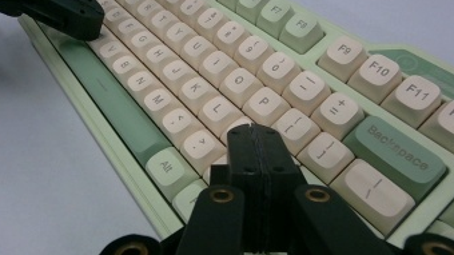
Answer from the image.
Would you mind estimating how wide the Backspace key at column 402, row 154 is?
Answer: 17 mm.
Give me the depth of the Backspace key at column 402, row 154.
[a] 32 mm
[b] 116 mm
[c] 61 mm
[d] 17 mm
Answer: [b] 116 mm
